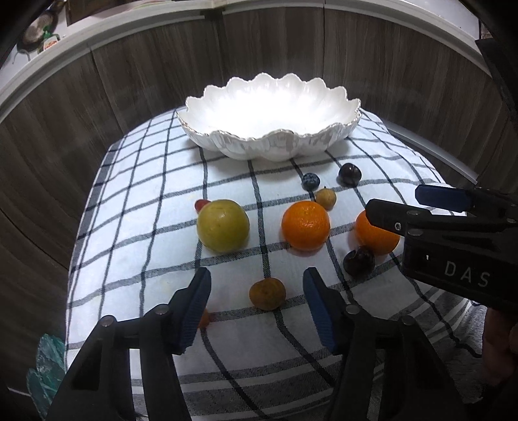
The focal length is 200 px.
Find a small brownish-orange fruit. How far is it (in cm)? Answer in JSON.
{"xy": [267, 294], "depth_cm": 13.9}
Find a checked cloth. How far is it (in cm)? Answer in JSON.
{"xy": [136, 201], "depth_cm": 23.8}
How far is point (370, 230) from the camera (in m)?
0.15
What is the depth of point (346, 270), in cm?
15.6
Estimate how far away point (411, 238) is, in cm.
6.6
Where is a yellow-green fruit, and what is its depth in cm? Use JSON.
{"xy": [222, 226], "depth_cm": 16.0}
